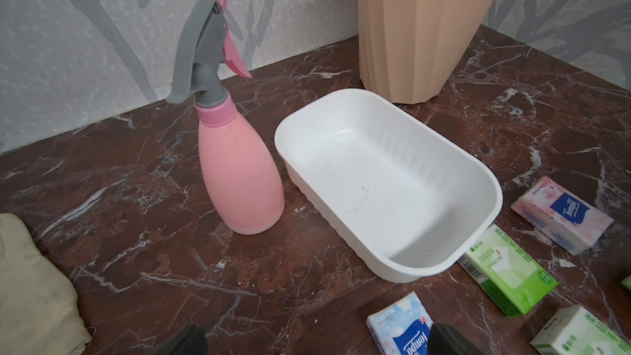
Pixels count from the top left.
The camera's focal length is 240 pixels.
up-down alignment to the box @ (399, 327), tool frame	down: 98 mm
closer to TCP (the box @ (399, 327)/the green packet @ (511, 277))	box
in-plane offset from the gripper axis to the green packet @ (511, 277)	right: 190 mm, down: 76 mm
